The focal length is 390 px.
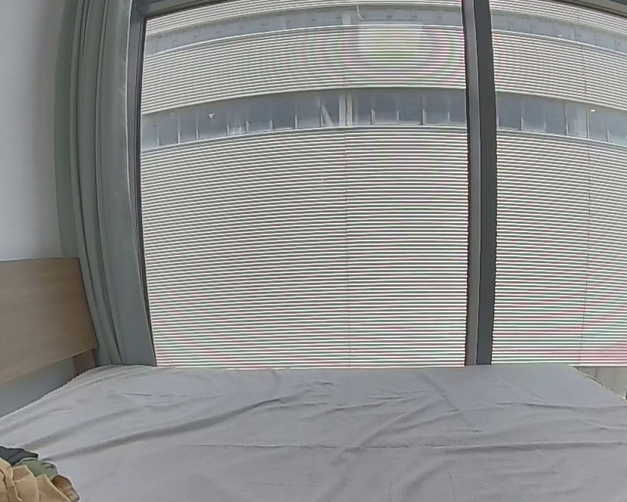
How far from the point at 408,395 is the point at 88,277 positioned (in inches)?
54.05

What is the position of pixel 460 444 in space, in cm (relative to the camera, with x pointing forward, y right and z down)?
(70.8, 30.7, 39.3)

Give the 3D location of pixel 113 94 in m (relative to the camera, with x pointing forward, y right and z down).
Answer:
(1.563, -0.809, -0.667)

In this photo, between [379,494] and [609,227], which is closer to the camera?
[379,494]

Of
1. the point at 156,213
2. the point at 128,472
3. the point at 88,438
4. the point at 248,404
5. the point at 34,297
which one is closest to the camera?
the point at 128,472

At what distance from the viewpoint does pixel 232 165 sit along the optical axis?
1686 millimetres

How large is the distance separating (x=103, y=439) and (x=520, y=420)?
1.028m

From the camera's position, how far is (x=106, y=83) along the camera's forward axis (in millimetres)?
1553

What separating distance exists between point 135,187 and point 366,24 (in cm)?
118.5

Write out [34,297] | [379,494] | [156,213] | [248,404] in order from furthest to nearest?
[156,213] > [34,297] > [248,404] > [379,494]

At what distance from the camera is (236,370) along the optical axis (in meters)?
1.428

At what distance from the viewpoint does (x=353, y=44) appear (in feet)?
5.422

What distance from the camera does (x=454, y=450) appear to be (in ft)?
2.237

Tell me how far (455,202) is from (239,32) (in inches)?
46.86

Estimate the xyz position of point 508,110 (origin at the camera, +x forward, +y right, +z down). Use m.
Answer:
(1.454, 0.736, -0.587)

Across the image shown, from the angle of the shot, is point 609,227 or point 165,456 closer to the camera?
point 165,456

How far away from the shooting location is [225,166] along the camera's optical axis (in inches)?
66.53

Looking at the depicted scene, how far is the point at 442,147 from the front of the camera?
158.1 cm

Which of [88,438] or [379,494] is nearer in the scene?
[379,494]

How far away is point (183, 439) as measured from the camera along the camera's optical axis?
0.818 metres

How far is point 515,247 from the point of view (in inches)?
55.62

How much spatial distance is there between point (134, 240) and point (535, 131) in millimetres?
1645

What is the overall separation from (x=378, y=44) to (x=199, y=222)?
1.048 metres
